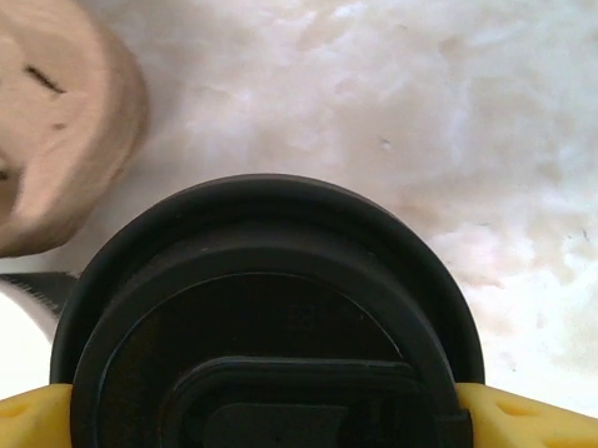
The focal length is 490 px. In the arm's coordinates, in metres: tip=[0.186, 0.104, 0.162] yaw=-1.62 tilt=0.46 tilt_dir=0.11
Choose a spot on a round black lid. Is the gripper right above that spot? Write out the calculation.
Round black lid: at (260, 344)
Going straight down, the gripper lands at: (263, 410)
Error right in the picture ≈ 0.000 m
Error up in the picture ≈ 0.015 m
Picture right, in the arm's axes = (cos(yaw), sin(yaw)) = (cos(-1.62), sin(-1.62)) = (-0.049, -0.999)
Picture up, in the arm's axes = (-sin(yaw), cos(yaw)) = (0.999, -0.049)
Move = error right × picture right + error up × picture up = 0.000 × (-0.049, -0.999) + 0.015 × (0.999, -0.049) = (0.015, -0.001) m
Target = tip + move = (0.186, 0.104) + (0.015, -0.001) = (0.201, 0.103) m
Length of the move = √(0.015² + (-0.001)²) = 0.015 m
Lined up (within 0.02 m)? 0.015 < 0.02, so yes
